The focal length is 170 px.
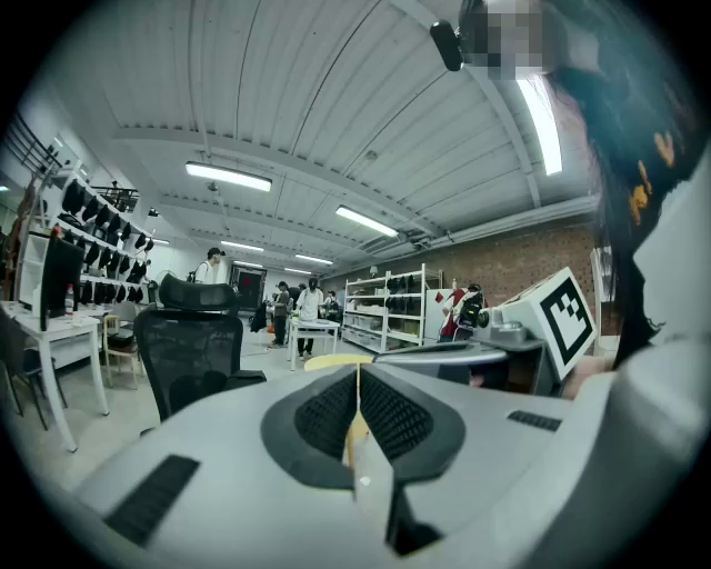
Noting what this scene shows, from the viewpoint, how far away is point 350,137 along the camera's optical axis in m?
1.433

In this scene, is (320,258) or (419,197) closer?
(419,197)

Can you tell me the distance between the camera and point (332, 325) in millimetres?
2763

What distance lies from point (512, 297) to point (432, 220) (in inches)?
75.00

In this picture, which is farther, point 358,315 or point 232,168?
point 358,315

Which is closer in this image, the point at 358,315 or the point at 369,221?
the point at 369,221

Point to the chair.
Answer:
(198,349)

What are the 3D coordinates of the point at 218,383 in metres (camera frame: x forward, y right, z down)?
(0.577, -0.639, 0.469)

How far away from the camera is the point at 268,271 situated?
5265 millimetres

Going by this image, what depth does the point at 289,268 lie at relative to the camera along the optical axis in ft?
16.463

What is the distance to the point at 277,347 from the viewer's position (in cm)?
334.6

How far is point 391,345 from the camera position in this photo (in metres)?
3.520

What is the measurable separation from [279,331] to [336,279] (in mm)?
2417

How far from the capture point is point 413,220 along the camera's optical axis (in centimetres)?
269.1

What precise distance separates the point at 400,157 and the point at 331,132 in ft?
2.652

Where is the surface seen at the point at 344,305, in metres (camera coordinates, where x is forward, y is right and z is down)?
(4.896, -0.329, 0.647)

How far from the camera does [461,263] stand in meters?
2.816

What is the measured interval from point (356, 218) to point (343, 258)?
8.709 feet
